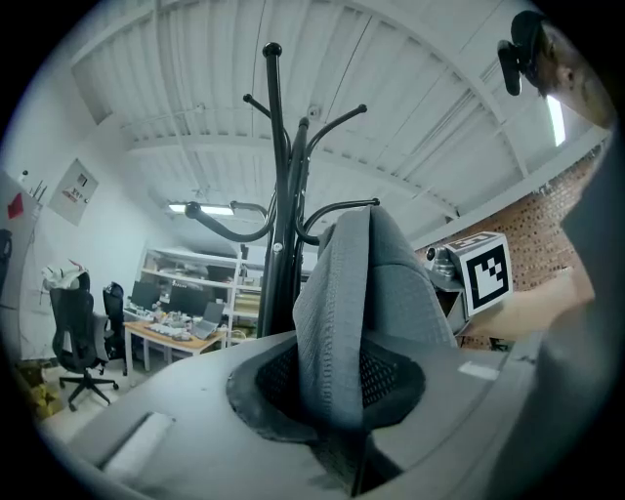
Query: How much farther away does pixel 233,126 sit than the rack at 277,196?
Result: About 3.1 ft.
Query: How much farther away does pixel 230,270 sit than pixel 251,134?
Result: About 8.0 ft.
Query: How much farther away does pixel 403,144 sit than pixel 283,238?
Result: About 3.5 ft.
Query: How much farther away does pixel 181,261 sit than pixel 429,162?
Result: About 3.7 ft.
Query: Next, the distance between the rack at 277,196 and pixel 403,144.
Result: About 6.0 ft.
